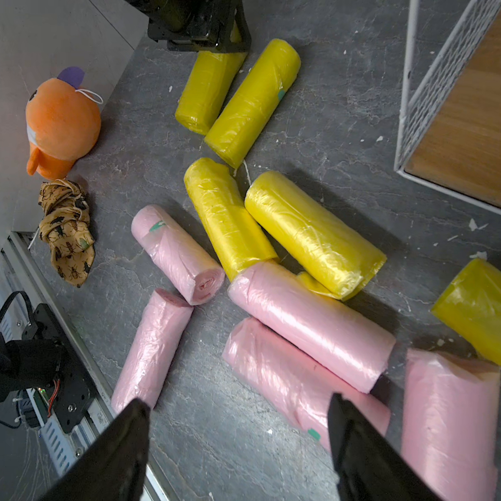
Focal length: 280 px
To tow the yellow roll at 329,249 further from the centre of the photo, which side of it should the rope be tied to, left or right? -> right
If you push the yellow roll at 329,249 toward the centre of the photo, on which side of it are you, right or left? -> right
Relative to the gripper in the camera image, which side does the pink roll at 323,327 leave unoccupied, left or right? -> left
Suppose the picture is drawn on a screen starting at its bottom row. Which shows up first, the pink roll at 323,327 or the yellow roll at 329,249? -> the pink roll
